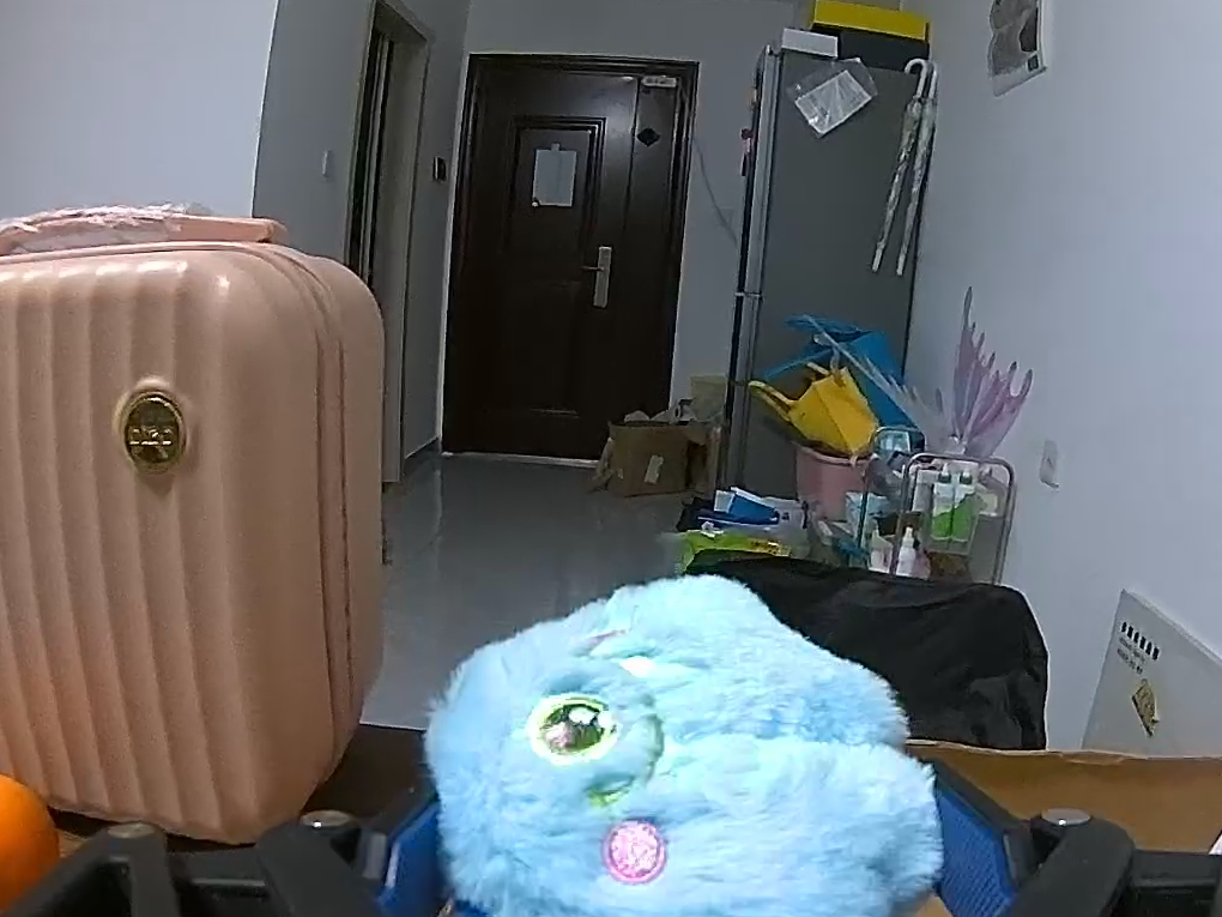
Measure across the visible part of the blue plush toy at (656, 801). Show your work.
True size ≈ 7.2 cm
Endpoints: (436, 807), (936, 794)
Size in pixels = √((936 - 436)² + (807 - 794)²) = 500 px
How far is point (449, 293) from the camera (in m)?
4.328
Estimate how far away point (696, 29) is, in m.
3.927
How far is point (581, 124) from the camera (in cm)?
409.7
